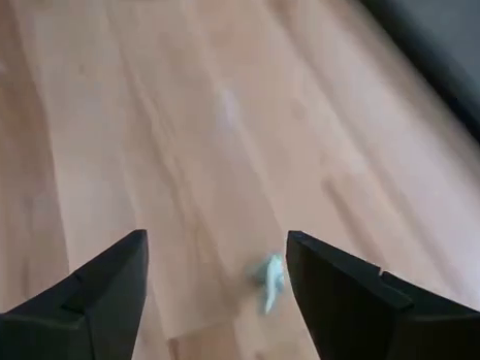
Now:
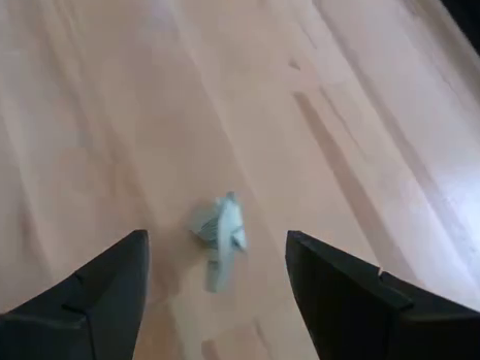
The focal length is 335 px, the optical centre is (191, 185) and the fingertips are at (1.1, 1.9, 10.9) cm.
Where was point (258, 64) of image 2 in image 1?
[297, 158]
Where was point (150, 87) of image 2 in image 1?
[219, 173]
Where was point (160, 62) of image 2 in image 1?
[226, 156]
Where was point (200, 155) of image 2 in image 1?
[255, 222]
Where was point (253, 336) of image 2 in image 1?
[295, 352]
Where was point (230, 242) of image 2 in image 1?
[275, 283]
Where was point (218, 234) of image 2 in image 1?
[267, 277]
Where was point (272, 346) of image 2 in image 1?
[306, 359]
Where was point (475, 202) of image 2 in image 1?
out of view
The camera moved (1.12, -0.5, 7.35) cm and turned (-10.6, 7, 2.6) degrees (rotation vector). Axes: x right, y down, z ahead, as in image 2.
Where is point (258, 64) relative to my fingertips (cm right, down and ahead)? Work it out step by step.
Match in image 1: (297, 158)
Lens distortion: small
With the camera's turn undone = (297, 158) rotated by (10.6, -7, -2.6) degrees = (253, 92)
Disparity in y = 92 - 64 = 28 px
Pixels from centre = 92 - 185 = -93 px
Depth = (focal length * move down - pixels from centre * move ahead) / disparity = (335 * (-0.5) - (-93) * 7.35) / 28 = (-167.5 - (-683.55)) / 28 = 516.05 / 28 = 18.4 cm
Right of the camera = (x - centre x) * depth / focal length = (258 - 191) * 18.4 / 335 = 3.7 cm
Down from the camera = (y - centre y) * depth / focal length = (64 - 185) * 18.4 / 335 = -6.6 cm
Offset = (right, down, depth) - fingertips = (3.7, -6.6, 18.4) - (1.1, 1.9, 10.9) = (2.6, -8.5, 7.5) cm
Between the fingers? no
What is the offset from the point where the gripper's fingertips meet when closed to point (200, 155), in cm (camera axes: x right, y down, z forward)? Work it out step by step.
Match in image 1: (255, 222)
Lens distortion: small
With the camera's turn undone = (255, 222) rotated by (10.6, -7, -2.6) degrees = (213, 158)
Disparity in x = 213 - 200 = 13 px
Pixels from centre = 213 - 191 = 22 px
Depth = (focal length * move right - pixels from centre * move ahead) / disparity = (335 * 1.12 - 22 * 7.35) / 13 = (375.2 - 161.7) / 13 = 213.5 / 13 = 16.4 cm
Right of the camera = (x - centre x) * depth / focal length = (200 - 191) * 16.4 / 335 = 0.4 cm
Down from the camera = (y - centre y) * depth / focal length = (155 - 185) * 16.4 / 335 = -1.5 cm
Offset = (right, down, depth) - fingertips = (0.4, -1.5, 16.4) - (1.1, 1.9, 10.9) = (-0.7, -3.4, 5.5) cm
Between the fingers? no
